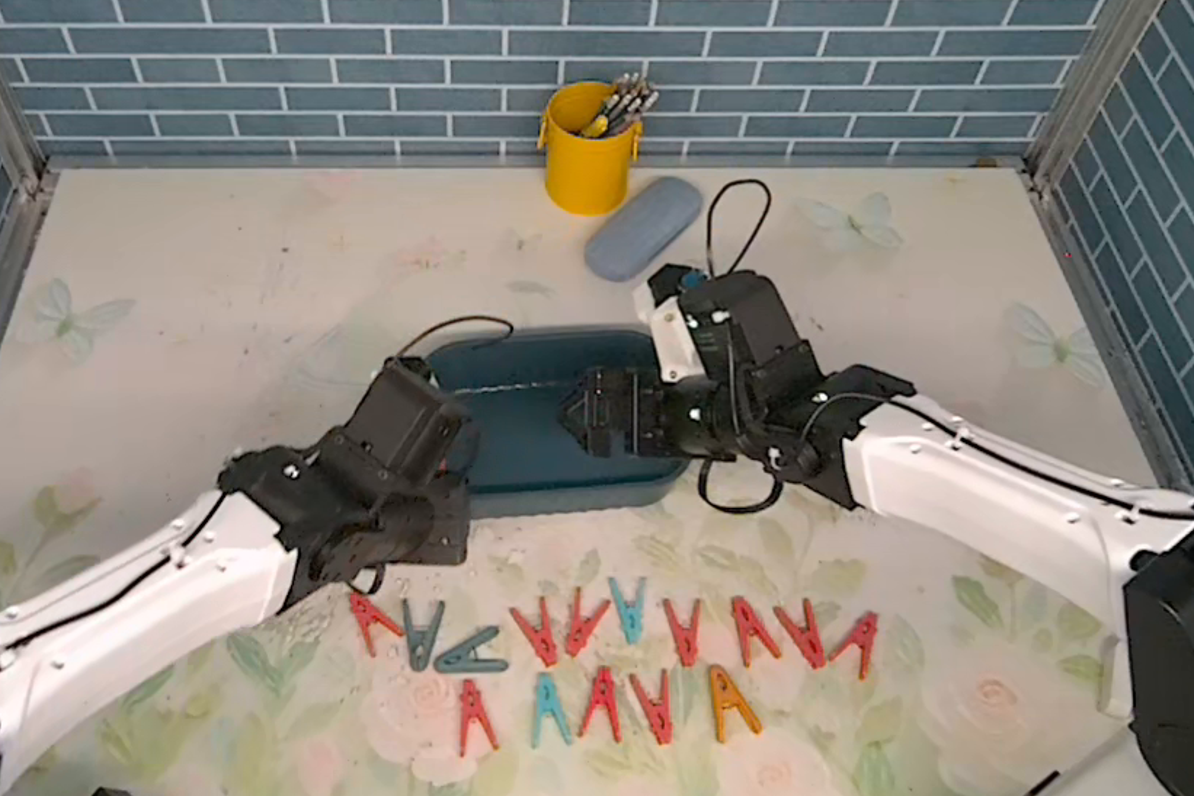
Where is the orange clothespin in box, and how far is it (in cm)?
(722, 687), 85.1 cm
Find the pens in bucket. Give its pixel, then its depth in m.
(631, 96), 1.059 m
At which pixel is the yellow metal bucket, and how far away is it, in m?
(586, 175), 1.160 m
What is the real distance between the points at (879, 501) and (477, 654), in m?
0.39
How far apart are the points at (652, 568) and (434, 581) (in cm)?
18.9
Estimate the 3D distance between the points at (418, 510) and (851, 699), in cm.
40.3
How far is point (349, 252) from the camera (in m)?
1.15
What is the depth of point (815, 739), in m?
0.84
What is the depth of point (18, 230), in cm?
121.9
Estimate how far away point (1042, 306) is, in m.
1.11
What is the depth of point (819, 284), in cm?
113.5
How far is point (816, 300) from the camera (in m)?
1.12
